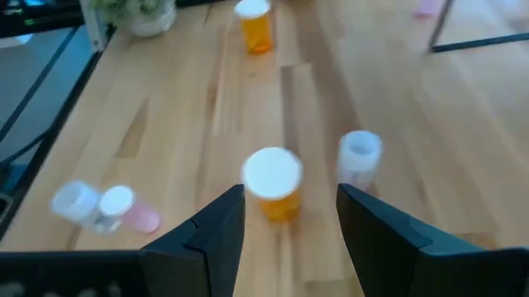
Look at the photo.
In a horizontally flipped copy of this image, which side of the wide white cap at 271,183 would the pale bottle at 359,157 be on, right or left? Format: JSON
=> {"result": "left"}
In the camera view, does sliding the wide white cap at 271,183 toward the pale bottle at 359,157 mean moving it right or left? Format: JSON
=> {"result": "right"}
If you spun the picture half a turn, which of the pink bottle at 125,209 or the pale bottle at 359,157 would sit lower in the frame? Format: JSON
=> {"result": "the pale bottle"}
